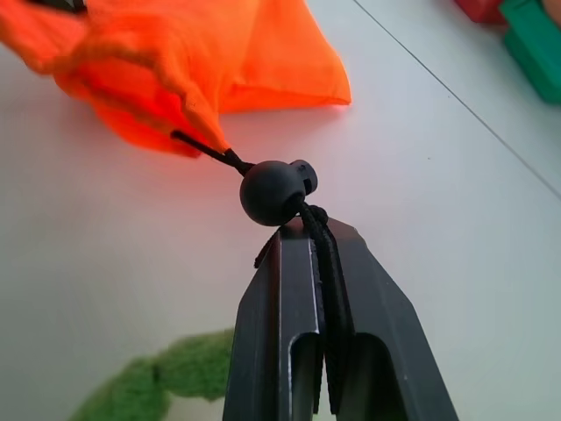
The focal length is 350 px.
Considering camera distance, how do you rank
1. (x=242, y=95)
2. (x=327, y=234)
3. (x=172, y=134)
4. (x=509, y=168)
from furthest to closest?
(x=509, y=168) > (x=242, y=95) > (x=172, y=134) > (x=327, y=234)

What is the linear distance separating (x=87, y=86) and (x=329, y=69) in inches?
5.58

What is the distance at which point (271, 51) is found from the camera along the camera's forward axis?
0.19 m

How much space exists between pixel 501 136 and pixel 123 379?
31.1cm

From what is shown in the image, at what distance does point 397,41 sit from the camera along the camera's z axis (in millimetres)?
321

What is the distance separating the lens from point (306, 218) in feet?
0.29

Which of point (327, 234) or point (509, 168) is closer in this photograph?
point (327, 234)

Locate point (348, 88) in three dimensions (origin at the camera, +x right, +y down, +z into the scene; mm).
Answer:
(47, -80, 228)

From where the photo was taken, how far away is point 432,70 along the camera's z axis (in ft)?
1.00

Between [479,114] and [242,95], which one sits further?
[479,114]

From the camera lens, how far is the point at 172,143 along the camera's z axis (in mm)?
130

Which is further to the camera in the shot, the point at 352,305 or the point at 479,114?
the point at 479,114

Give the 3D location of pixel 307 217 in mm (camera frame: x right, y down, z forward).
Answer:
(8, 2, 89)

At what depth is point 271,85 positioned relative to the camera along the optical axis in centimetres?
19.1

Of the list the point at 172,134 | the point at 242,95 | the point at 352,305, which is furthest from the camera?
the point at 242,95

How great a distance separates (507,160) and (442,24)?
0.18 metres

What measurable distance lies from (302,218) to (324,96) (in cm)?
14.6

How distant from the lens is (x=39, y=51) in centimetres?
11.6

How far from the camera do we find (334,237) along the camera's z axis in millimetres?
80

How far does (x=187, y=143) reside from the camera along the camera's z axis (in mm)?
121

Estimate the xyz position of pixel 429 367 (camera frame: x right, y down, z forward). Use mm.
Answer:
(25, 26, 56)

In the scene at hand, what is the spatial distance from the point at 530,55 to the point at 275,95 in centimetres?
27.7

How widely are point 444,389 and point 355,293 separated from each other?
0.02 m
